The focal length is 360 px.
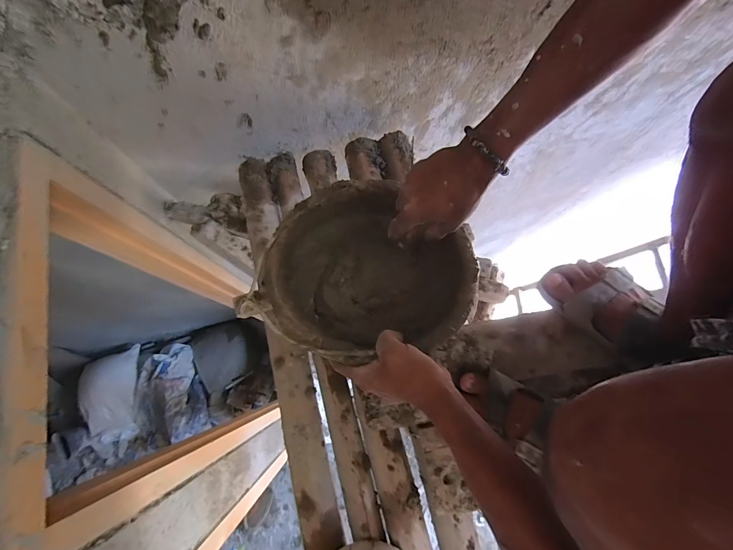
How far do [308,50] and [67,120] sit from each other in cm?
37.6

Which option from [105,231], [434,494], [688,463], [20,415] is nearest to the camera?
[688,463]

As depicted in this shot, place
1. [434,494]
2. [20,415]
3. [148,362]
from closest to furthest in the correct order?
[20,415] → [434,494] → [148,362]

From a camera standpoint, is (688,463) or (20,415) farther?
(20,415)

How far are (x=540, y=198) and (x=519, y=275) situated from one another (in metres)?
1.035

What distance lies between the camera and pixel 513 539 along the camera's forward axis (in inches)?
12.05

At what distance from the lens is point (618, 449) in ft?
0.459

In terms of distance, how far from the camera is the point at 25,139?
0.453m

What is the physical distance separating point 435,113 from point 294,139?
29.9 centimetres

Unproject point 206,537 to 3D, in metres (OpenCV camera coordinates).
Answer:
(-0.317, 0.520, 0.703)

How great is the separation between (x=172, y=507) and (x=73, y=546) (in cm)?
22.0

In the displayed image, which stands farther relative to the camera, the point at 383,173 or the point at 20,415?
the point at 383,173

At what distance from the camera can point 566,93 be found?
31.2cm

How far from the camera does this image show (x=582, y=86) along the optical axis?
30.7 centimetres

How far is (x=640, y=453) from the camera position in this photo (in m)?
0.132

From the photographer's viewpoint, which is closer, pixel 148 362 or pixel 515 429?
pixel 515 429

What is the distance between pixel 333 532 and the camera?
0.557m

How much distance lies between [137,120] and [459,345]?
647 mm

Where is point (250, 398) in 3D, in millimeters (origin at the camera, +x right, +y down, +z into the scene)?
(-763, 814, 2344)

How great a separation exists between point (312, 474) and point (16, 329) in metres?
0.434

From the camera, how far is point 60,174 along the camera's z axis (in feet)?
1.625

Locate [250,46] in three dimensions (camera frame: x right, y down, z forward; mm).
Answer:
(-165, -326, 506)

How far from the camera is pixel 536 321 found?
1.779ft
